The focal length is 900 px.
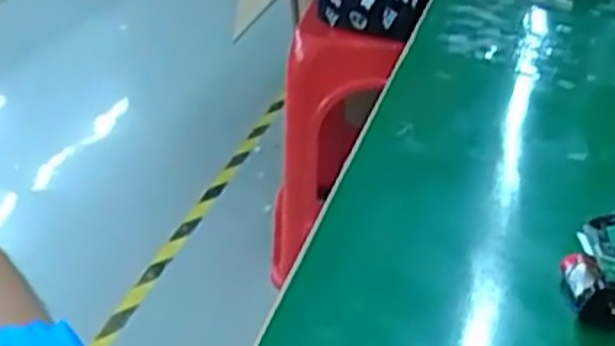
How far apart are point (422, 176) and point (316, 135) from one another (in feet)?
3.716

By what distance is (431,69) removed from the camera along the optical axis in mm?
666

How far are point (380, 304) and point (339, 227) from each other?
0.243 ft

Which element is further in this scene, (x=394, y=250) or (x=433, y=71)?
(x=433, y=71)

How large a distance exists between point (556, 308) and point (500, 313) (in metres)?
0.026

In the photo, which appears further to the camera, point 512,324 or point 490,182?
point 490,182

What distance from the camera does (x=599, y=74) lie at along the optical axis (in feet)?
2.199

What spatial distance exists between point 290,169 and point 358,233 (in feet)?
4.131

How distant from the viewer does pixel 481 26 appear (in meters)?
0.755

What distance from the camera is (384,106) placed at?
0.610 m

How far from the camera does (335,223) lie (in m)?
0.499

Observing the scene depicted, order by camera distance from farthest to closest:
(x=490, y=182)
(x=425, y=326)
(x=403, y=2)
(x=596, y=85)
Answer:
(x=403, y=2) > (x=596, y=85) > (x=490, y=182) > (x=425, y=326)

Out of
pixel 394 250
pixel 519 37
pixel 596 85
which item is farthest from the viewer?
pixel 519 37

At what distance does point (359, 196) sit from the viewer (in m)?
0.521

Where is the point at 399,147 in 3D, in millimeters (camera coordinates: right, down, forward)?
(59, -16, 571)

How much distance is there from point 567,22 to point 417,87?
0.228 metres

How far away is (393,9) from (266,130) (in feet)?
3.239

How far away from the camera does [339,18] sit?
1535 mm

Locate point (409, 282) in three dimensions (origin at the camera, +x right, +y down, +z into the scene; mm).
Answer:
(51, 55, 447)

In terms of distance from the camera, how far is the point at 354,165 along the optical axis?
0.552m

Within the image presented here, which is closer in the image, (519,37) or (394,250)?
(394,250)

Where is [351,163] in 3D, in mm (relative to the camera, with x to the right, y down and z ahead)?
(27, -6, 563)

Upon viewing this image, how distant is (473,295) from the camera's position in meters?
0.436
